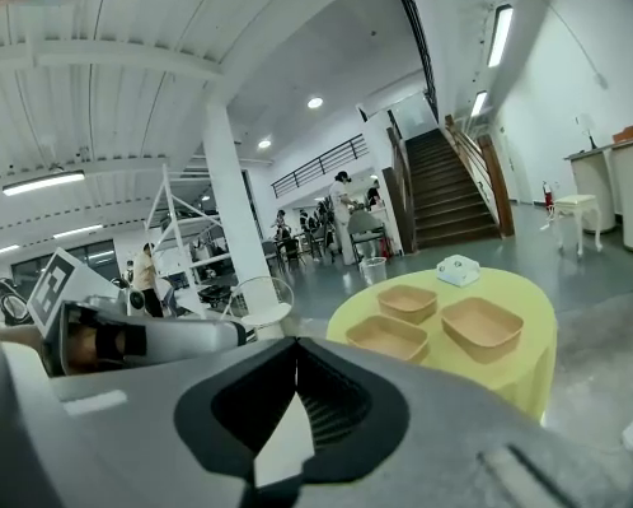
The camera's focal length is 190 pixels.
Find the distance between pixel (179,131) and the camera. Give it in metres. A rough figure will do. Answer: 2.0 metres.
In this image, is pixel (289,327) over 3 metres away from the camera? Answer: No.
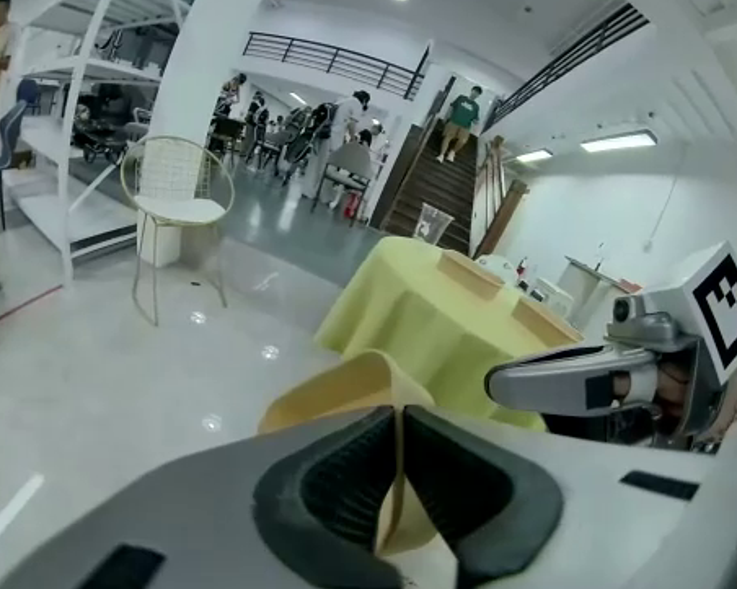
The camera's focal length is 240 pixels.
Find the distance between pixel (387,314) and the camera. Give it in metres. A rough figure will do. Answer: 0.4 metres.
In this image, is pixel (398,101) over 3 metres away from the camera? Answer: Yes.
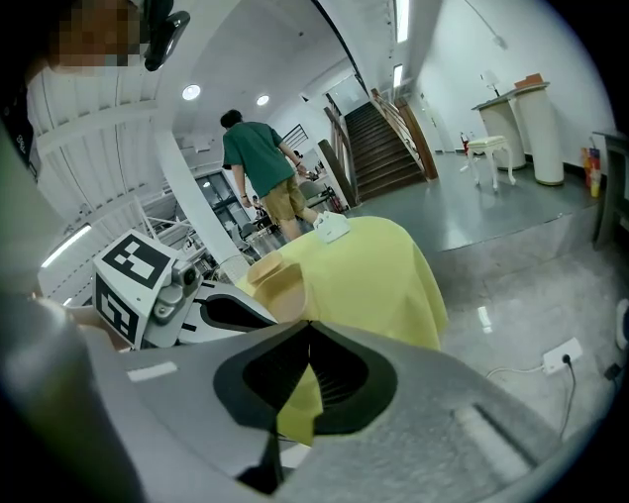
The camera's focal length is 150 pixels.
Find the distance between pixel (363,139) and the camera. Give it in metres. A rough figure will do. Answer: 3.2 metres.
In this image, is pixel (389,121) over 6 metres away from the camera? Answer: No.
